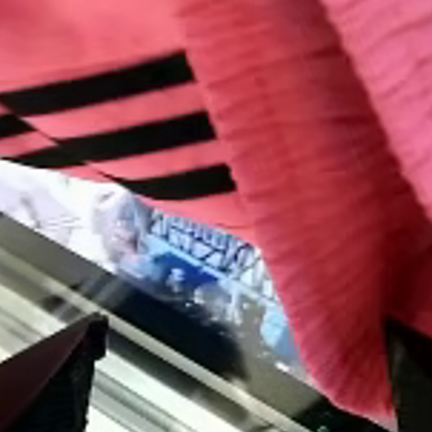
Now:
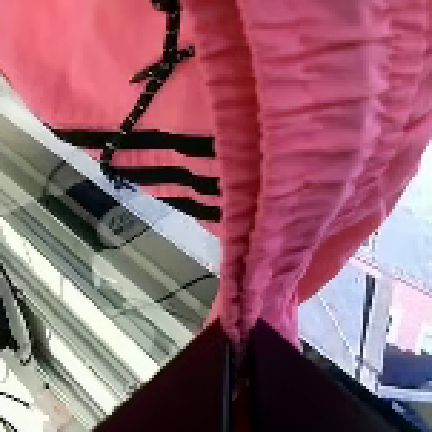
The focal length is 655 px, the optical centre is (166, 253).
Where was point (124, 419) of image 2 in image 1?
on the gripper
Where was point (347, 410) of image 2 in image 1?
on the gripper
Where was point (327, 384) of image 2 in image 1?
on the gripper
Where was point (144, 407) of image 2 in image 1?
on the gripper
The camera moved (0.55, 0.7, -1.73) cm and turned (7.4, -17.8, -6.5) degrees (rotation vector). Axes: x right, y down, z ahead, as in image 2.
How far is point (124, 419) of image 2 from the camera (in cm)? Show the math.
Same point in image 1: it moves with the camera, so can't triangulate
Depth ≈ 10.9 cm
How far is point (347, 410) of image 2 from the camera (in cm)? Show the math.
Same point in image 1: it moves with the camera, so can't triangulate
Depth ≈ 11.3 cm
